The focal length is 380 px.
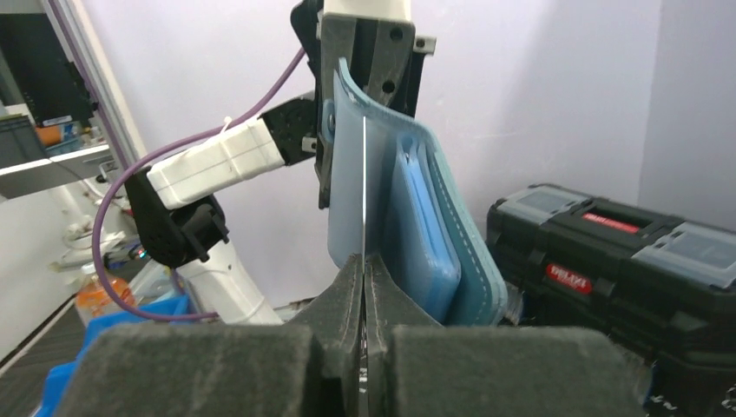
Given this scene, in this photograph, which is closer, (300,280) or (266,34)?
(266,34)

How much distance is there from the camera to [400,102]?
0.241 metres

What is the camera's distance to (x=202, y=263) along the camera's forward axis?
1.561ft

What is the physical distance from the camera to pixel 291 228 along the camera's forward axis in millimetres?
830

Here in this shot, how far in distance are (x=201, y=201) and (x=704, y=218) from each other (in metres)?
0.865

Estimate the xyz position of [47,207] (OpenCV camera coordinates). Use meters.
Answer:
(-2.250, -0.036, 2.604)

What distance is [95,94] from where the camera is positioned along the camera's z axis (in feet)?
2.145

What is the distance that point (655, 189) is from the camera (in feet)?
2.607

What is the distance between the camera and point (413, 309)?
9.0cm

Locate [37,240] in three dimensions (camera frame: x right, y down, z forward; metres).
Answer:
(-2.201, 0.185, 2.474)

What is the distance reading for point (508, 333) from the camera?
0.109 ft

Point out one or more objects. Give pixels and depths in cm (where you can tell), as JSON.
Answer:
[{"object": "card", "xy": [363, 200]}, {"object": "black toolbox", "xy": [607, 252], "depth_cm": 54.4}]

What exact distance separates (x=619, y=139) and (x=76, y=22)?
104.8 cm

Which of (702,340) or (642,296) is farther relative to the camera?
(642,296)

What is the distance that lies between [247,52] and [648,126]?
2.688 ft

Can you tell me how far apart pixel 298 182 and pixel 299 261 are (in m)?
0.192

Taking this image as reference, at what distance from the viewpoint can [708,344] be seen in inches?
17.89

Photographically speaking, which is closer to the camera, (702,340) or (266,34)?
(702,340)
